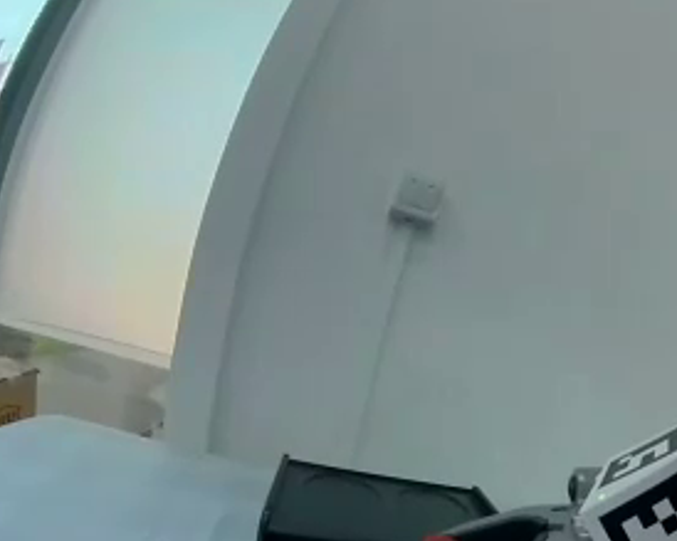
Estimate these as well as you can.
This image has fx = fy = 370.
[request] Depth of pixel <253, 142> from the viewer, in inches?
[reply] 29.4 in
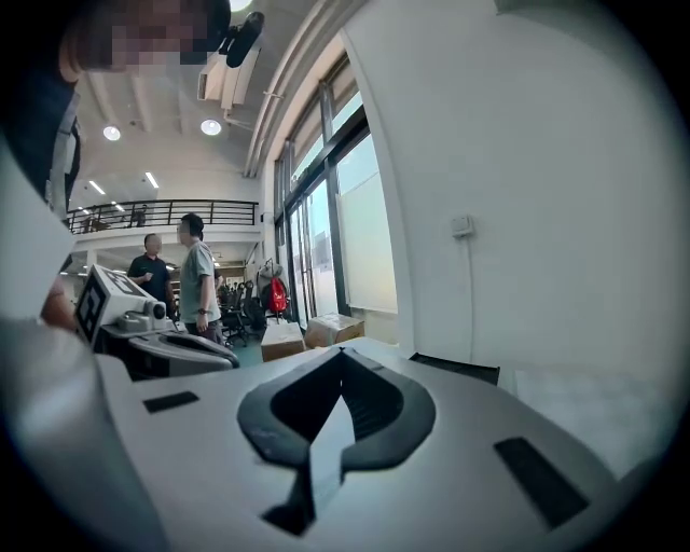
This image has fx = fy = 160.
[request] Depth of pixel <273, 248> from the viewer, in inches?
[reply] 150.6 in
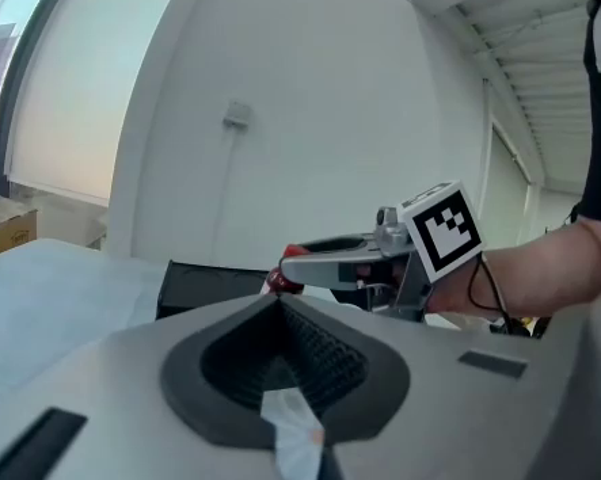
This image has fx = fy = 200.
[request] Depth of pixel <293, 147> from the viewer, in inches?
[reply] 28.1 in
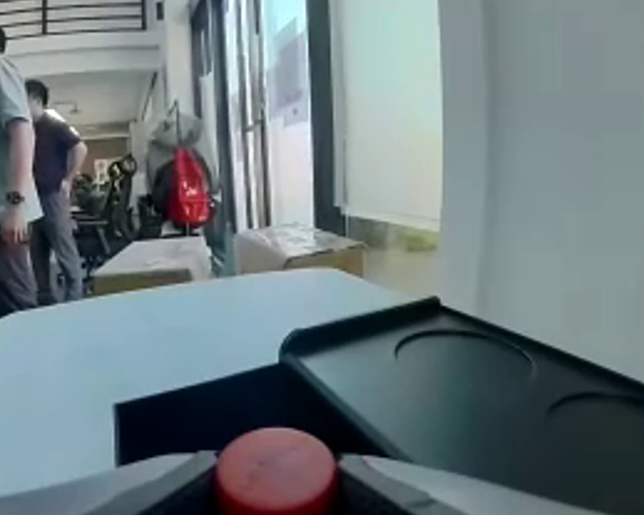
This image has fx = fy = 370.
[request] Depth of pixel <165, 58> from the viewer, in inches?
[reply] 136.2 in
